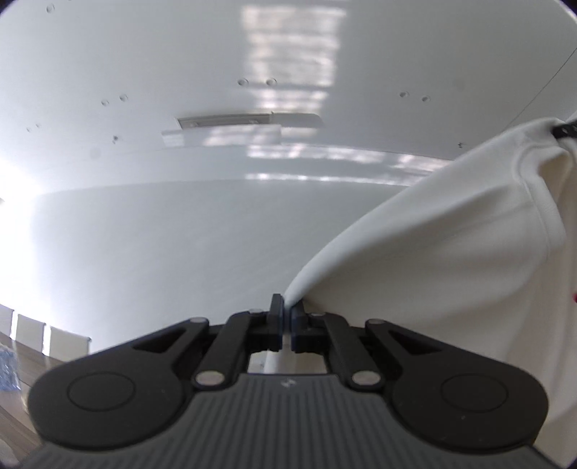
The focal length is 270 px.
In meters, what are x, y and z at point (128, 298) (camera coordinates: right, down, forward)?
(-1.639, 0.616, 2.334)

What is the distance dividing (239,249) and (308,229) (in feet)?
2.40

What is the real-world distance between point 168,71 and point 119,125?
87.1 centimetres

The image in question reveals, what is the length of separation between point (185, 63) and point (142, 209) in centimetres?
177.2

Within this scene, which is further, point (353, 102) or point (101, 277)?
point (101, 277)

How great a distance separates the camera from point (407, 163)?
2.79 meters

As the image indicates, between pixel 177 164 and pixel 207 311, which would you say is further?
pixel 177 164

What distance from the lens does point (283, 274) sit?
8.404 ft

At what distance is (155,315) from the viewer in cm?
230.9

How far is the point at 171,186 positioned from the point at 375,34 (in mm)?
2520

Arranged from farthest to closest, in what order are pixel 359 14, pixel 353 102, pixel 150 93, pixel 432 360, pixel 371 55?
pixel 353 102
pixel 150 93
pixel 371 55
pixel 359 14
pixel 432 360

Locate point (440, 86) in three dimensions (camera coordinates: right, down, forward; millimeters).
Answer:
(1198, -1199, 1634)

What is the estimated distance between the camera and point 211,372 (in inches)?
2.45

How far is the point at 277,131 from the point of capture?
2.33 m

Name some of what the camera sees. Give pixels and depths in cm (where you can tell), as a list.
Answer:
- white garment [433,274]
- white ceiling [252,90]: 179.5 cm

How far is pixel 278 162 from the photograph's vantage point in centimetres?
287.2

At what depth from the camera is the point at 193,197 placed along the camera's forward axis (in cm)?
277.4

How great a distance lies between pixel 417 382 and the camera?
0.05m
